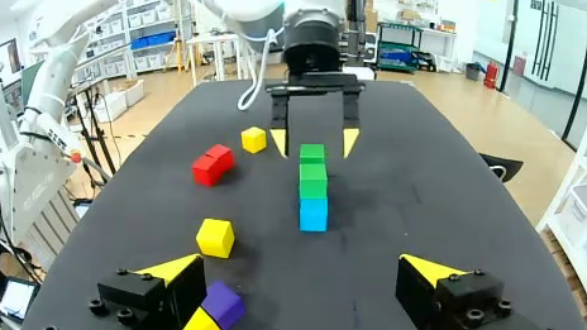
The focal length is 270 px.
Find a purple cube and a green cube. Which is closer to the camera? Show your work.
Purple cube: pixel (224, 306), depth ≈ 19.2 cm
Green cube: pixel (311, 173), depth ≈ 30.0 cm
Comparison: 19.2 < 30.0
Closer to the camera: purple cube
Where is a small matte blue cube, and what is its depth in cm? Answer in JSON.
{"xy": [311, 209], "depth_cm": 29.5}
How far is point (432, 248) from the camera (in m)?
0.280
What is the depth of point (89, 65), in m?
2.051
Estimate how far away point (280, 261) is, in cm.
27.0
